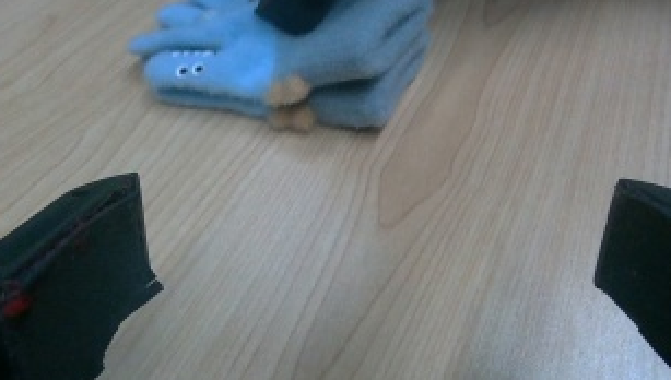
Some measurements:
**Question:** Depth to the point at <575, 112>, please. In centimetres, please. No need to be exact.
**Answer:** 19

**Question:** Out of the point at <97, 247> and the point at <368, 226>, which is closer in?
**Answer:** point at <97, 247>

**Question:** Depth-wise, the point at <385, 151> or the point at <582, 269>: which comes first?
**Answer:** point at <582, 269>

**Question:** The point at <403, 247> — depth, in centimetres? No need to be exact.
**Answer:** 15

